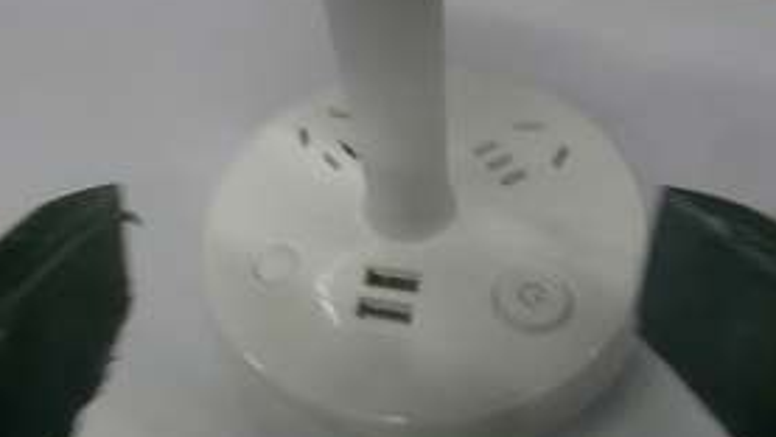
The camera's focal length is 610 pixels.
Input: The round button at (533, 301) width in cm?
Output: 1.6 cm.
